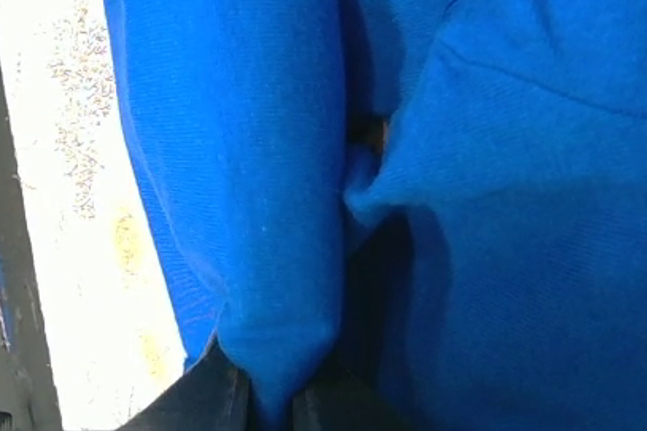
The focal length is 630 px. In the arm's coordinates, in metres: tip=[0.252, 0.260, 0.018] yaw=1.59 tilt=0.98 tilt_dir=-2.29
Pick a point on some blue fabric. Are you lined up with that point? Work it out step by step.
Blue fabric: pixel (561, 26)
Spot straight below the gripper: (276, 324)
Offset right in the picture ≈ 0.063 m
Offset up in the picture ≈ 0.064 m
Picture right, in the arm's axes = (cos(yaw), sin(yaw)) = (cos(1.59), sin(1.59)) = (-0.019, 1.000)
Picture up, in the arm's axes = (-sin(yaw), cos(yaw)) = (-1.000, -0.019)
Move = offset right · picture right + offset up · picture up = 0.063 · (-0.019, 1.000) + 0.064 · (-1.000, -0.019) = (-0.065, 0.062) m
Goal = tip + move = (0.252, 0.260) + (-0.065, 0.062) = (0.187, 0.322) m
Length of the move = √((-0.065)² + 0.062²) = 0.090 m
Lined up (within 0.02 m)? 0.090 ≥ 0.02, so no
